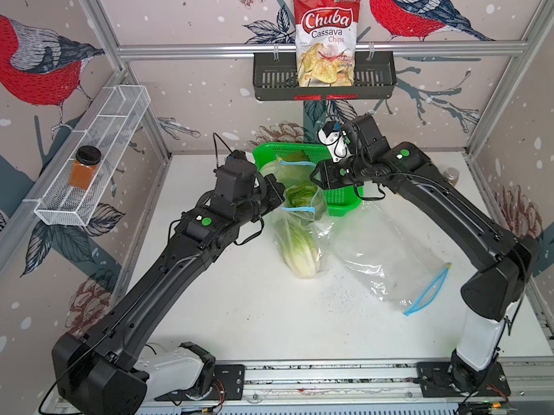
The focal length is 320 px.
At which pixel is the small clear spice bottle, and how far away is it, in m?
(452, 175), 1.016 m
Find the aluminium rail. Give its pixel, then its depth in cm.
(389, 380), 76.2 cm
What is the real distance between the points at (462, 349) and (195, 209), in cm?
58.4
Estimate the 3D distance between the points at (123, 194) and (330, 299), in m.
0.709
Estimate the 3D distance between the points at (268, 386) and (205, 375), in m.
0.178
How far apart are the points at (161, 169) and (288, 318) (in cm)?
77.3
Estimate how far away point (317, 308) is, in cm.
86.9
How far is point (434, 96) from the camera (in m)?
1.136
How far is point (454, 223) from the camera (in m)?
0.495
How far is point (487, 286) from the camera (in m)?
0.472
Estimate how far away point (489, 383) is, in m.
0.735
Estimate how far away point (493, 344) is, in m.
0.588
